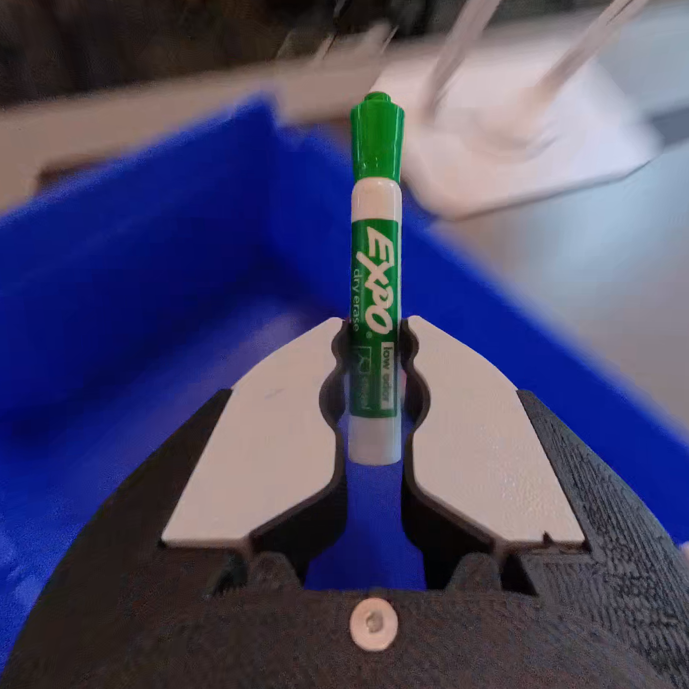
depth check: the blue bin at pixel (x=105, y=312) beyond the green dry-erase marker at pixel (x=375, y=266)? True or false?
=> true
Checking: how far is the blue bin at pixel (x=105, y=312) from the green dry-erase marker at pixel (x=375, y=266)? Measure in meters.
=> About 0.162m, straight-line.
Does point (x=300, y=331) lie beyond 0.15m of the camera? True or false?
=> true
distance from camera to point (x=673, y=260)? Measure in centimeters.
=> Depth: 30.6cm.
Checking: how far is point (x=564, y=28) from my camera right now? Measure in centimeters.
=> The camera is 43.0cm from point (x=564, y=28).
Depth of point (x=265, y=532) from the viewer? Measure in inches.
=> Its depth is about 2.6in.
